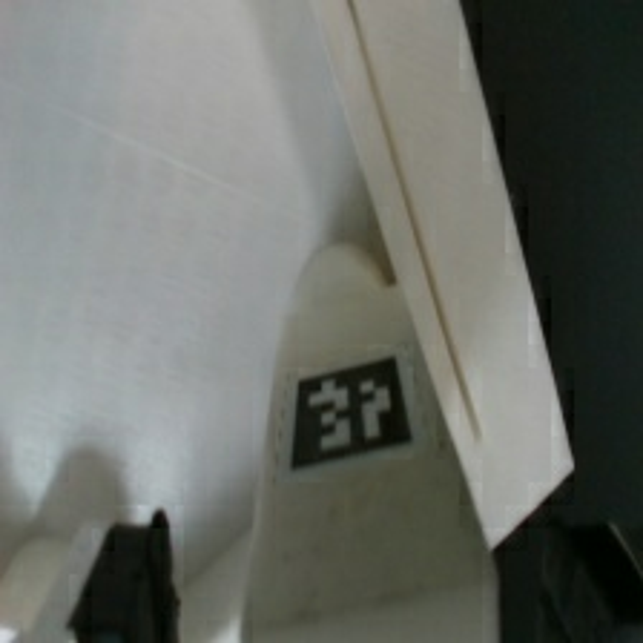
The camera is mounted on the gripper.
Guess how far point column 406, row 457 is from the lens. 7.4 cm.
Say the depth of point column 621, row 500. 16.2 cm.
the camera and point column 535, row 67 more than 30 cm apart? Nope.
What's the spatial distance between point column 394, row 609 and point column 406, row 457? 1.9 cm.
I want to know how far point column 627, row 601 is from the camera. 7.0 cm.
How far is point column 124, row 354 from me, looking through this camera? 14.2 cm.
Compare the depth of point column 394, row 609 and point column 167, row 251; which is closer to the camera? Point column 394, row 609.
